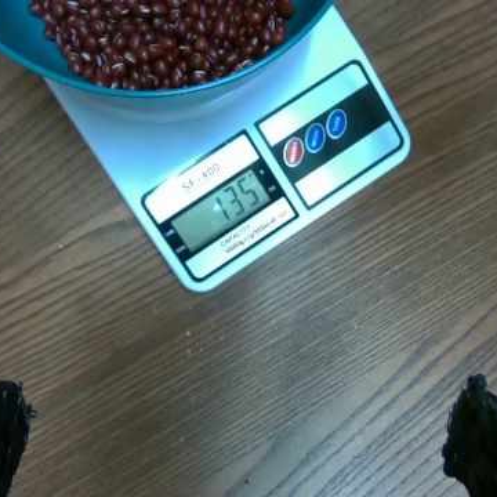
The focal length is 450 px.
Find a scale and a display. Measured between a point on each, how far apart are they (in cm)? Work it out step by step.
Scale: at (231, 170), depth ~ 24.3 cm
Display: at (227, 206), depth ~ 24.7 cm
Offset across the image ~ 1.9 cm
Depth offset = 24.7 - 24.3 = 0.4 cm
Straight-line distance = sqrt(offset across the image**2 + depth offset**2) = sqrt(1.9**2 + 0.4**2) = 1.9 cm
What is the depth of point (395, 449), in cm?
27.0
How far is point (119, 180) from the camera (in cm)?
23.7
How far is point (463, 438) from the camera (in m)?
0.09
